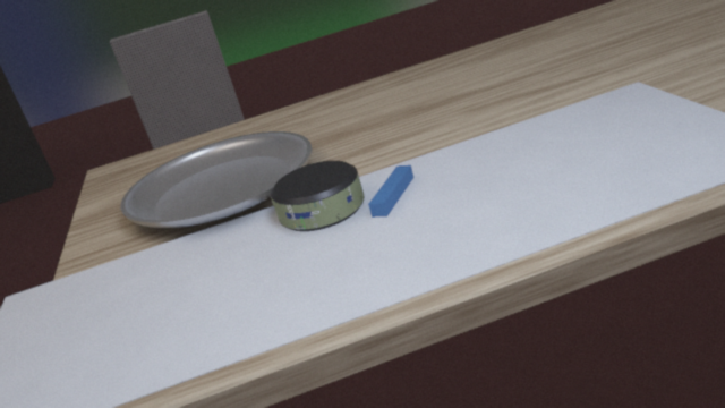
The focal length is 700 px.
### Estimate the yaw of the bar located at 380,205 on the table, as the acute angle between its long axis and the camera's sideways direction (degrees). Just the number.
67

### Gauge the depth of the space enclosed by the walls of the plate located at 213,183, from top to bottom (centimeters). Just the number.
1.8

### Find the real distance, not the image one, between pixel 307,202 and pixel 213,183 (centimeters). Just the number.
21.5

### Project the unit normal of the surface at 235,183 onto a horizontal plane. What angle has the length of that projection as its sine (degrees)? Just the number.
0

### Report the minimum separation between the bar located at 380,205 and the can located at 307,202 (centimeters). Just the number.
1.6

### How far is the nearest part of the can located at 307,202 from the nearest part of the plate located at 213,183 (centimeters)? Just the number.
1.0

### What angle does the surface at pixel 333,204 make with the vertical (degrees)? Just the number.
0

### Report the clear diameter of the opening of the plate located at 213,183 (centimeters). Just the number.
20.7

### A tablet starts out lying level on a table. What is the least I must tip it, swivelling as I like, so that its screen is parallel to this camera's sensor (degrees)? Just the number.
65

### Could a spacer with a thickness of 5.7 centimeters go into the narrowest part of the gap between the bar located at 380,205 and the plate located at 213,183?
yes

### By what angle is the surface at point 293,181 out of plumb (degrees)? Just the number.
90

